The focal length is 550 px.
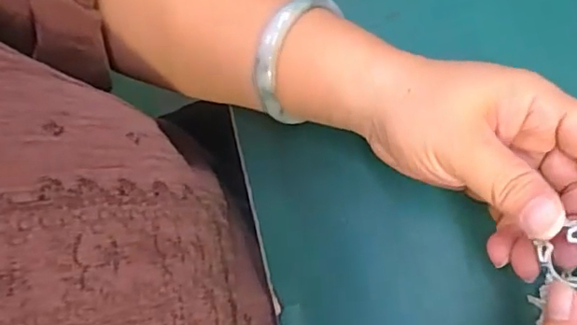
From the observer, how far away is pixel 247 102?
312 mm

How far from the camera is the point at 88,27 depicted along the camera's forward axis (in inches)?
10.90

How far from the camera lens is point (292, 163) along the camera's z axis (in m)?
0.323

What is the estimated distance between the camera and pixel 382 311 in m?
0.291

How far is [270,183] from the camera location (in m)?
0.325

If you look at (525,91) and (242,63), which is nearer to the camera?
(525,91)

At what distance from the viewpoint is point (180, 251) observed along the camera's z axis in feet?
0.775

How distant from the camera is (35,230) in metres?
0.199

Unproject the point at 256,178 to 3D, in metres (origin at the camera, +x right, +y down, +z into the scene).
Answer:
(-0.016, 0.008, 0.328)

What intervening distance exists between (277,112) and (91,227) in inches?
4.19

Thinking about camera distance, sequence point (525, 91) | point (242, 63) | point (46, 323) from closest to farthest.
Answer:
point (46, 323)
point (525, 91)
point (242, 63)

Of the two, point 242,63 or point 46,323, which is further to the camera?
point 242,63

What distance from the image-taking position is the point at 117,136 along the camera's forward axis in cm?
24.1

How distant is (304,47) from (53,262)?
0.130 m

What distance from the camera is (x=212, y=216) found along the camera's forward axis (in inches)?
10.62

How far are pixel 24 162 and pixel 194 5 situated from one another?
0.116m

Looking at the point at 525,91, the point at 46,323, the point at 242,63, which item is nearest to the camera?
the point at 46,323

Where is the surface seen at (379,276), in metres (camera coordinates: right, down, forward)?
(0.049, 0.060, 0.295)

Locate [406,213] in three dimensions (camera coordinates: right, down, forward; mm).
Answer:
(65, 28, 297)

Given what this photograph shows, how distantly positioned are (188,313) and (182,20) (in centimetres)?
13.9

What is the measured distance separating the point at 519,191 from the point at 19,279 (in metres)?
0.170

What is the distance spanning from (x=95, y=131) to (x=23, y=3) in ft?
0.225
